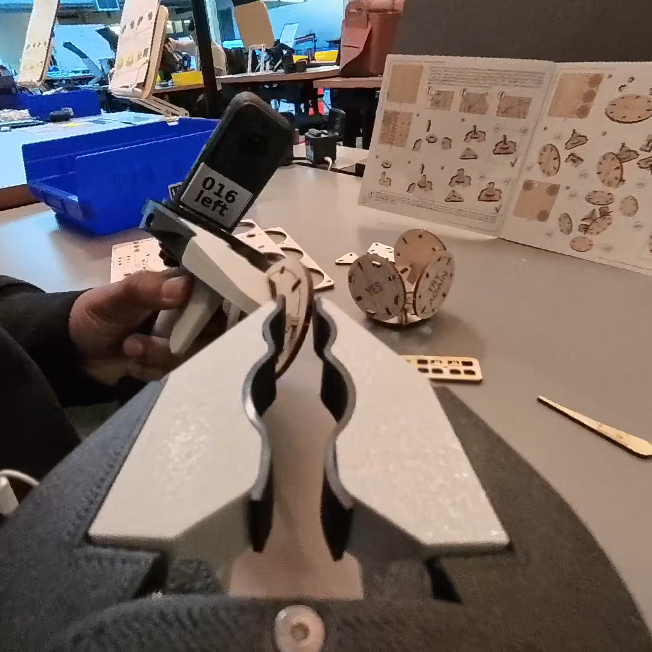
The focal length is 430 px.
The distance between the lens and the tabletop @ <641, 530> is 0.198 meters.
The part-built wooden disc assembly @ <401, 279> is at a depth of 0.308 meters.
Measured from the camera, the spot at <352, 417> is 0.086 meters away.
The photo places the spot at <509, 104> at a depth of 0.457 meters.
